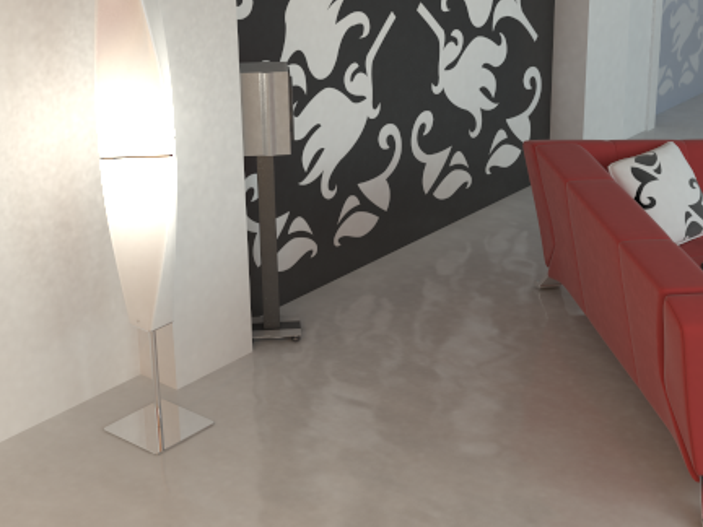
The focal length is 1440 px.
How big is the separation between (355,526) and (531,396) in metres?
1.05

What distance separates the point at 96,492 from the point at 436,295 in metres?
1.91

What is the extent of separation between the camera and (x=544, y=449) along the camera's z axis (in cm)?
497

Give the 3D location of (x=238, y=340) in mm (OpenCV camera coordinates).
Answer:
(-435, 298, 5627)

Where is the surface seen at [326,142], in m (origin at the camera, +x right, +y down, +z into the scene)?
(-0.10, -0.51, 6.04)

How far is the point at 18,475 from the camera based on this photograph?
16.1 feet

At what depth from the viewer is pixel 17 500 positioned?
188 inches

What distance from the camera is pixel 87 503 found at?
4.74 metres

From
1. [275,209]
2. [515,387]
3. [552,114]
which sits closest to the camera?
[515,387]

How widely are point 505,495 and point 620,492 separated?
381mm

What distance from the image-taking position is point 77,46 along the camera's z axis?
492 cm

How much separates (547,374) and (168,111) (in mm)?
1822

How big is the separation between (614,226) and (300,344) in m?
1.47

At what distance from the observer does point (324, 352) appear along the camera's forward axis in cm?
569

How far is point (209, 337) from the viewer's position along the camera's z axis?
549cm

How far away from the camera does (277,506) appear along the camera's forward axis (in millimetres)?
4691

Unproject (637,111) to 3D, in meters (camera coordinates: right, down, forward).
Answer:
(1.61, -0.86, 8.05)

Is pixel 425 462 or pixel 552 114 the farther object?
pixel 552 114

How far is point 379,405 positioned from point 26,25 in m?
1.82

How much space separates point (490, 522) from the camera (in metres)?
4.57

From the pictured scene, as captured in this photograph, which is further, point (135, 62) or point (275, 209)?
point (275, 209)

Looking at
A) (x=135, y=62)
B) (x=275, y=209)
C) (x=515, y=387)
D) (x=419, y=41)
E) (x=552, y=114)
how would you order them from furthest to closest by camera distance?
1. (x=552, y=114)
2. (x=419, y=41)
3. (x=275, y=209)
4. (x=515, y=387)
5. (x=135, y=62)
